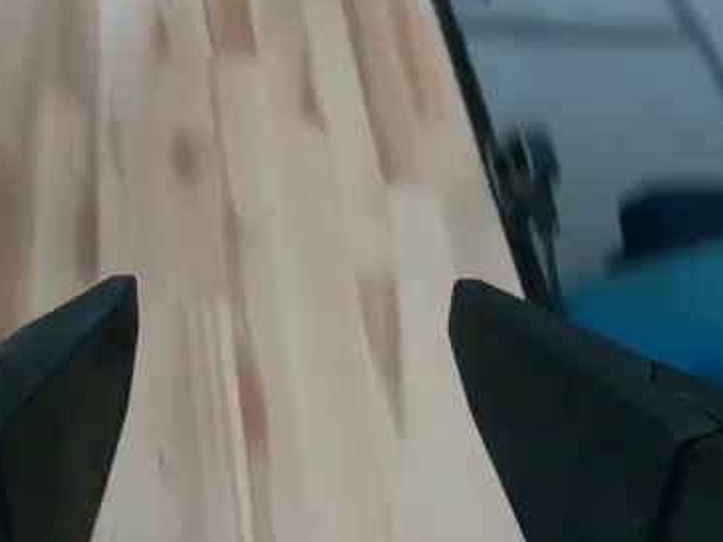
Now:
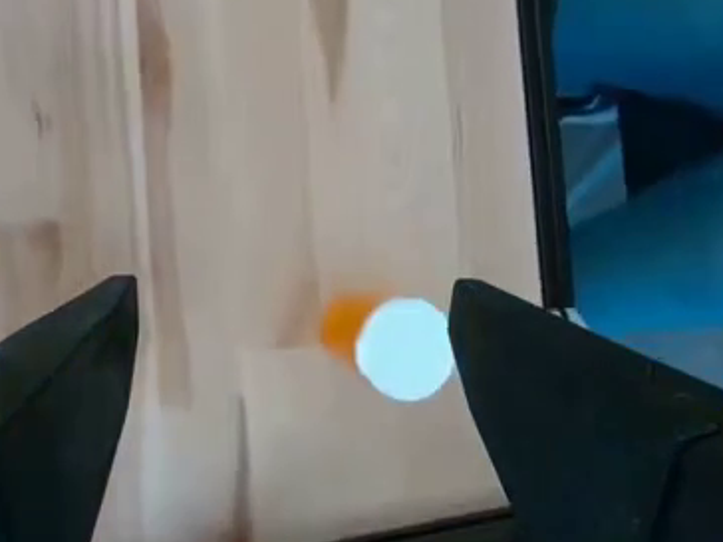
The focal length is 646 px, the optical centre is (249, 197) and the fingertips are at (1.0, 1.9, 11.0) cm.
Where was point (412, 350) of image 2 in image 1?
out of view
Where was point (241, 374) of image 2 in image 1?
out of view
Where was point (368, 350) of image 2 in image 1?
out of view
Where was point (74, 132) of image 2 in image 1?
[191, 478]
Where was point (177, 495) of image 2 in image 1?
out of view
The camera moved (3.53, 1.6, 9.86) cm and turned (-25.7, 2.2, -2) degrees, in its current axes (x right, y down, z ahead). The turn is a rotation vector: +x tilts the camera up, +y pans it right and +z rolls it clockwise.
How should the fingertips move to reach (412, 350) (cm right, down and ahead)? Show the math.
In image 1: out of view, so can't triangulate
Depth ≈ 30.4 cm
Right of the camera = (x − centre x) × depth / focal length = (412 − 249) × 30.4 / 646 = 7.7 cm
Down from the camera = (y − centre y) × depth / focal length = (350 − 197) × 30.4 / 646 = 7.2 cm
Offset = (right, down, depth) − fingertips = (7.7, 7.2, 30.4) − (1.0, 1.9, 11.0) = (6.7, 5.3, 19.4) cm
Is that point where the fingertips would close? no
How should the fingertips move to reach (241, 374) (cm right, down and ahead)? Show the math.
In image 1: out of view, so can't triangulate
Depth ≈ 34.8 cm
Right of the camera = (x − centre x) × depth / focal length = (241 − 249) × 34.8 / 646 = -0.4 cm
Down from the camera = (y − centre y) × depth / focal length = (374 − 197) × 34.8 / 646 = 9.5 cm
Offset = (right, down, depth) − fingertips = (-0.4, 9.5, 34.8) − (1.0, 1.9, 11.0) = (-1.4, 7.6, 23.8) cm
Is that point where the fingertips would close? no
